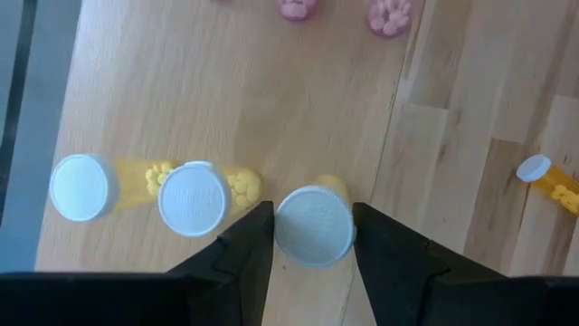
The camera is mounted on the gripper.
Q: Is the point at (355,35) more remote from the camera than the upright yellow bottle seen at (314,227)?
[A] Yes [B] No
A: [A] Yes
Q: Is the point at (351,269) located more distant from the camera compared to the point at (115,290)?
[A] No [B] Yes
A: [B] Yes
Q: Please identify which of the point at (255,71) and the point at (554,174) is nearest the camera.
[A] the point at (255,71) [B] the point at (554,174)
A: [A] the point at (255,71)
Q: How far away from the viewer does the point at (23,71) sit?
[A] 132.3 cm [B] 610.7 cm [C] 284.3 cm [D] 61.6 cm
A: [A] 132.3 cm
Q: How far does the upright yellow bottle seen at (314,227) sit from the point at (355,35)?
[A] 6.6 cm [B] 10.8 cm [C] 2.4 cm [D] 4.0 cm
A: [B] 10.8 cm
Q: Could you estimate how far the point at (497,203) is from the camera?
[A] 13.8 cm [B] 27.9 cm
A: [B] 27.9 cm
Q: Measure the point at (351,269) to the point at (255,71), straight line.
[A] 11.9 cm [B] 21.5 cm
A: [A] 11.9 cm
Q: Roughly how far is the point at (23,71) from the point at (115,290) in the actual scene?
[A] 87.1 cm [B] 181.6 cm
A: [B] 181.6 cm
